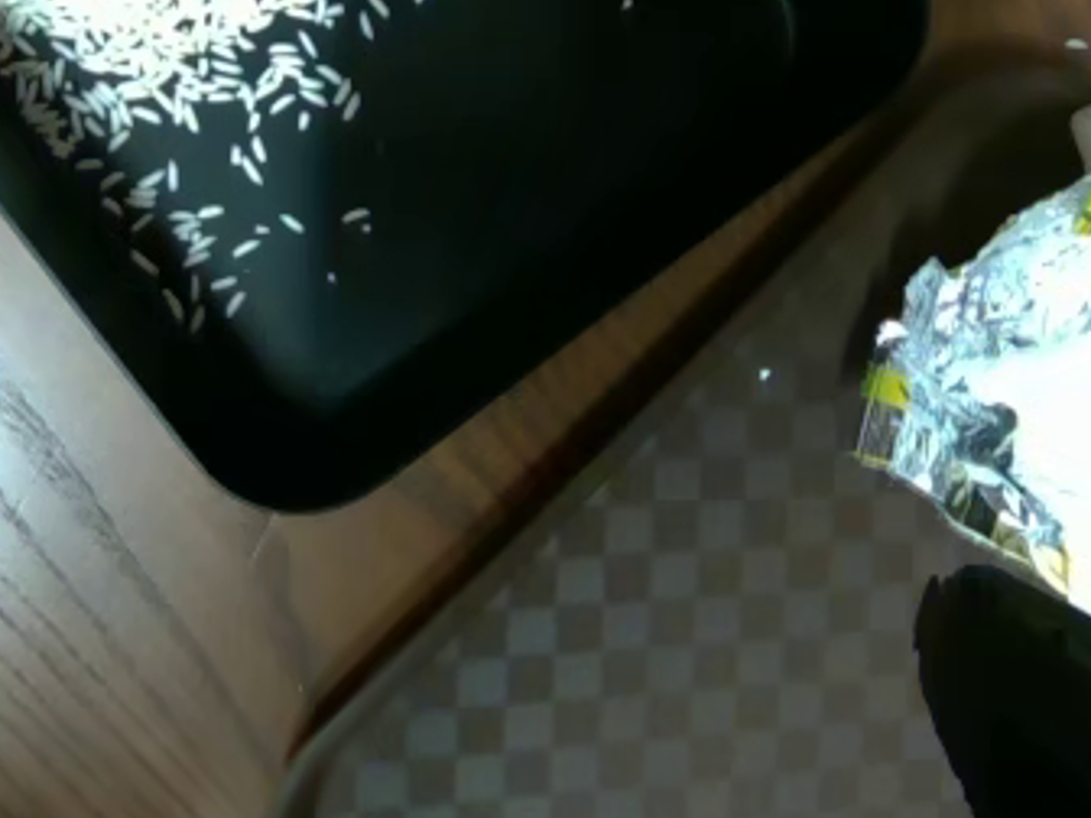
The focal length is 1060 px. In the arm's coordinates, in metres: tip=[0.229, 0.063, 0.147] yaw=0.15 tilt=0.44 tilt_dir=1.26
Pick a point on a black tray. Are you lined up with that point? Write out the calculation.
Black tray: pixel (582, 124)
Where the gripper would land: (288, 354)
Error right in the image ≈ 0.070 m
Error up in the image ≈ 0.054 m
Image right, in the arm's axes = (cos(yaw), sin(yaw)) = (cos(0.15), sin(0.15)) = (0.989, 0.149)
Image up, in the arm's axes = (-sin(yaw), cos(yaw)) = (-0.149, 0.989)
Move = error right * image right + error up * image up = 0.070 * (0.989, 0.149) + 0.054 * (-0.149, 0.989) = (0.061, 0.064) m
Target = tip + move = (0.229, 0.063) + (0.061, 0.064) = (0.290, 0.127) m
Distance to move = sqrt(0.061^2 + 0.064^2) = 0.088 m
Lined up (within 0.02 m)? 0.088 >= 0.02, so no
